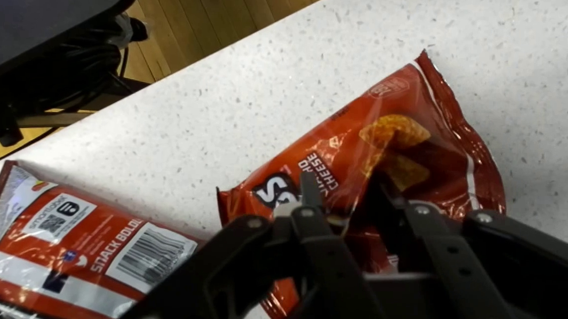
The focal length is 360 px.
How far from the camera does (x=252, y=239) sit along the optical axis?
111mm

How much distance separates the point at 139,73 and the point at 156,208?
39.41 inches

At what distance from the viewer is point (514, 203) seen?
0.216 m

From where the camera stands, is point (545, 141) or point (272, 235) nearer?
point (272, 235)

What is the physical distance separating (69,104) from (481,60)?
49.0cm

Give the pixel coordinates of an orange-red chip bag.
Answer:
(334, 140)

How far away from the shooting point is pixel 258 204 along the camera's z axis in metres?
0.177

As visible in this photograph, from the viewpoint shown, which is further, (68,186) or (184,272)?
(68,186)

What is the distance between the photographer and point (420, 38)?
8.41 inches

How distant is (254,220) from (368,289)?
0.049 metres

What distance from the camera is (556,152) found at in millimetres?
212

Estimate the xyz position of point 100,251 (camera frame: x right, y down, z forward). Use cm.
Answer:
(-10.3, 5.2, 20.3)

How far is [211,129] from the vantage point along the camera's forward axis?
0.227m

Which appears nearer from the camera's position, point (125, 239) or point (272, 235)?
point (272, 235)

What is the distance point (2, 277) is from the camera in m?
0.192

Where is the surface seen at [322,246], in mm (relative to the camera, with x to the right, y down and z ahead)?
(11, 24, 101)

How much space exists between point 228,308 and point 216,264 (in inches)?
0.54

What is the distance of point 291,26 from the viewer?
0.718ft
